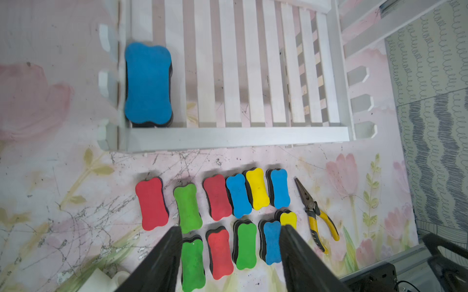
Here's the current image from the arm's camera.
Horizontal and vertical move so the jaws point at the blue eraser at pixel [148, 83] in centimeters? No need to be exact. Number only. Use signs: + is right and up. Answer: -7, 7
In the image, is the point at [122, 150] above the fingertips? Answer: yes
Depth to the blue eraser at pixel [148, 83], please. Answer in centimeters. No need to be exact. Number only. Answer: 15
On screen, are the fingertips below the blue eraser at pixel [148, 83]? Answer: yes
